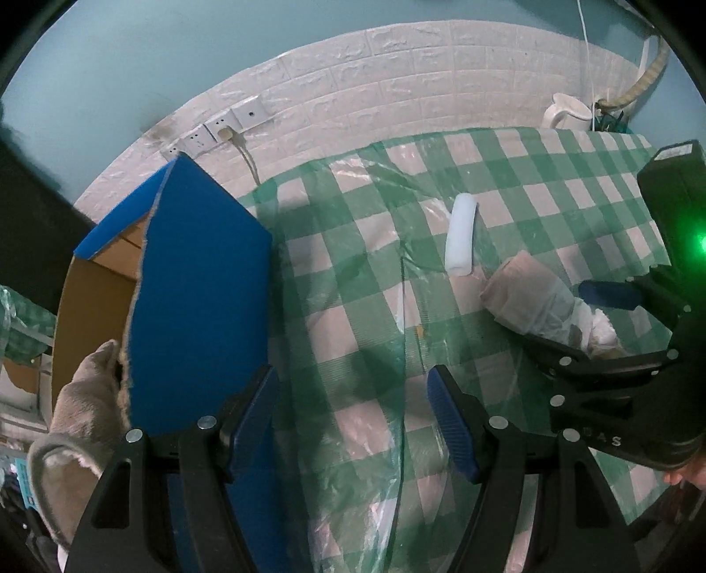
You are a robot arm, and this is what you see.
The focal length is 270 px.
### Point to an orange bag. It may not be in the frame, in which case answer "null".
null

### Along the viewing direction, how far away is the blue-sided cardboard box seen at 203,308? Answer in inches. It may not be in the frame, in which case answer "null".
5.1 inches

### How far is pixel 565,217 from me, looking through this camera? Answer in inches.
7.4 inches

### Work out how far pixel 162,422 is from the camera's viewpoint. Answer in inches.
3.3 inches

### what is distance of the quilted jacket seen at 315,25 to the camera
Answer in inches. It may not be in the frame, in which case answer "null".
null

